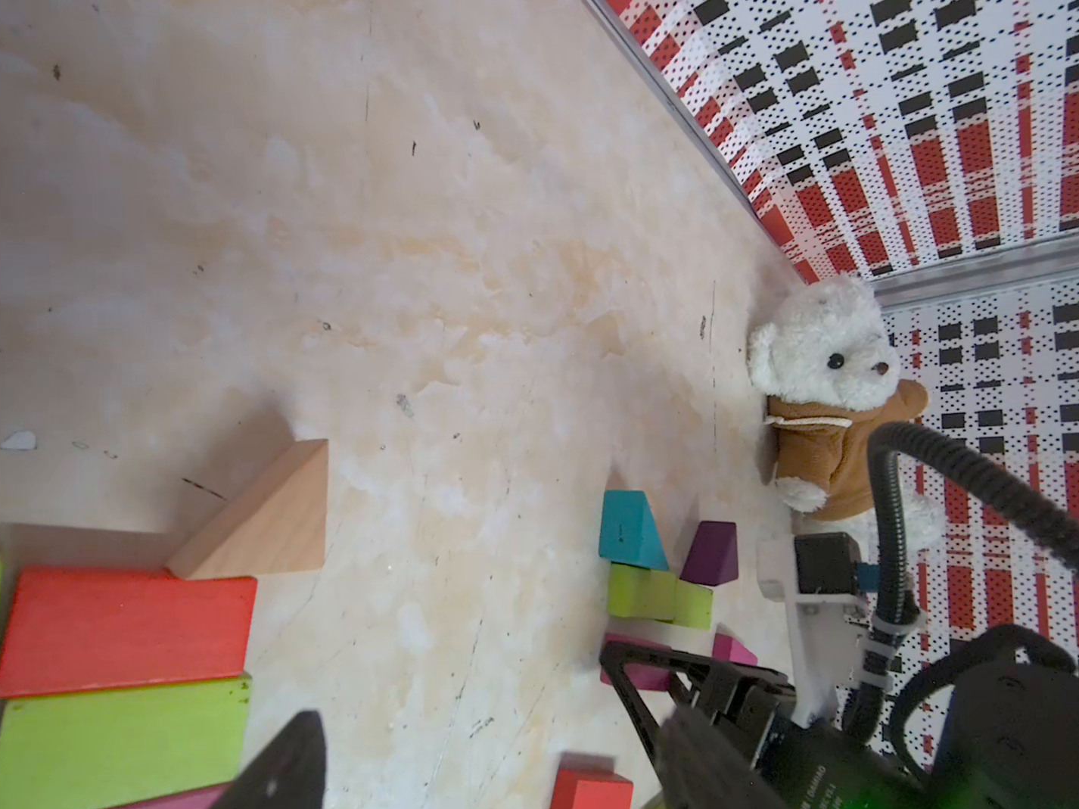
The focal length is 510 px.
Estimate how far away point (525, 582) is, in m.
0.278
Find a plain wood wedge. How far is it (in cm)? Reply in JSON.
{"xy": [270, 511], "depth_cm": 15.8}
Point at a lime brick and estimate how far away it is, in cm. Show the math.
Position in the image: (112, 755)
Endpoints: (108, 690), (120, 806)
Size in the image = sqrt((120 - 108)^2 + (806 - 690)^2) = 117 px
Physical size: about 3.0 cm
Distance from the camera = focal length * physical size / size in the image = 510 * 3.0 / 117 = 13.1 cm
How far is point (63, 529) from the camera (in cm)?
14.7
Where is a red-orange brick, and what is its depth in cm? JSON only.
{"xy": [124, 628], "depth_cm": 14.4}
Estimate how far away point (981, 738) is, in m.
0.163
